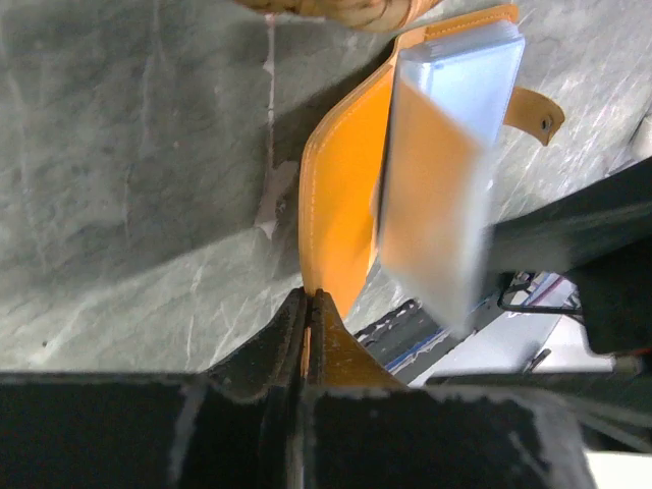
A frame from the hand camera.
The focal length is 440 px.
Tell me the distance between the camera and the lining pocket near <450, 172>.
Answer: 14 cm
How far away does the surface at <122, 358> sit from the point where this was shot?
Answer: 16 cm
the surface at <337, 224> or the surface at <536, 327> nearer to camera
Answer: the surface at <337, 224>
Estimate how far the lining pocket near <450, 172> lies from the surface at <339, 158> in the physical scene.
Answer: 4 cm
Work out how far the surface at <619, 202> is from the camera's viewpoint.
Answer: 14 cm
